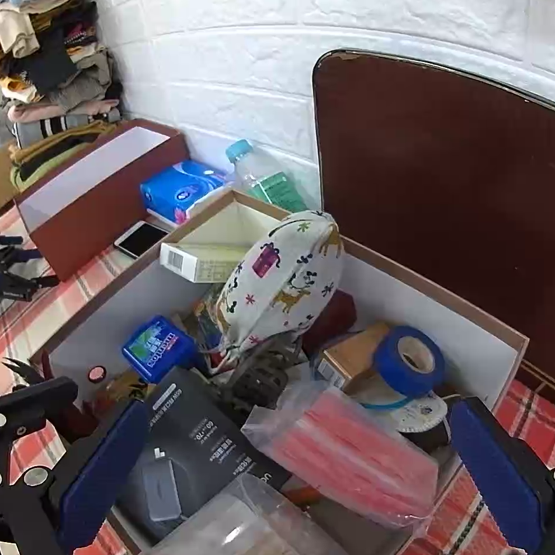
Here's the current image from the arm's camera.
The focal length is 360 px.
Which of the printed cloth pouch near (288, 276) or the tape roll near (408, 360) would a wiper moving downward from the image's top border reach sooner?

The printed cloth pouch.

From the camera's view, which side of the printed cloth pouch should I push, left or right, to slide it toward the tape roll?

Left.

Taking error as where the robot ended minus where it should be, in image x increasing rightward: if it should be at the printed cloth pouch but ended at the tape roll, is the error positive or negative?

Positive.

